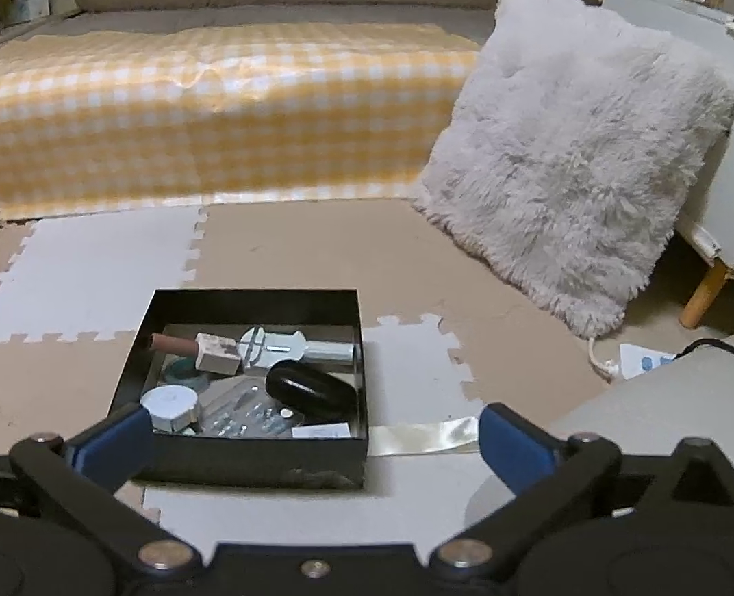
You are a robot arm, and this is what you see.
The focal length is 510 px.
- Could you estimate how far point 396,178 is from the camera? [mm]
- 770 mm
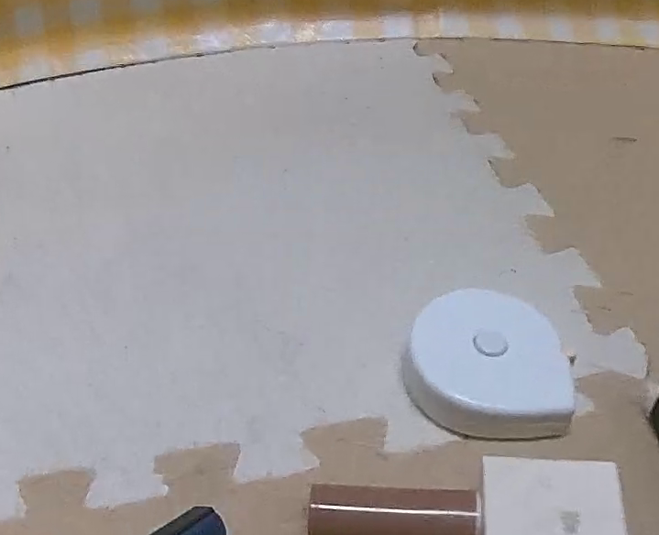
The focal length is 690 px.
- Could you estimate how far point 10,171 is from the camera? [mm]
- 323 mm
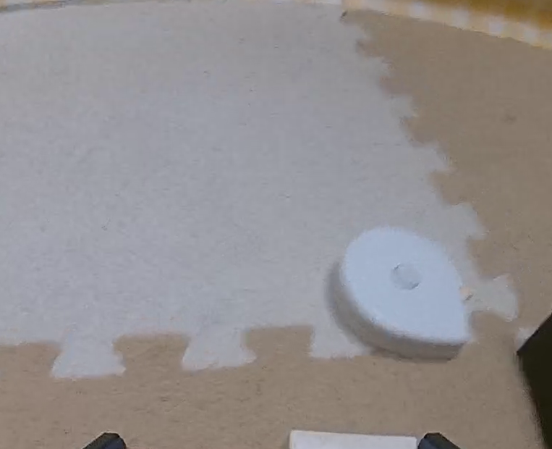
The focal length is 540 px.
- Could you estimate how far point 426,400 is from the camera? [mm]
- 187 mm
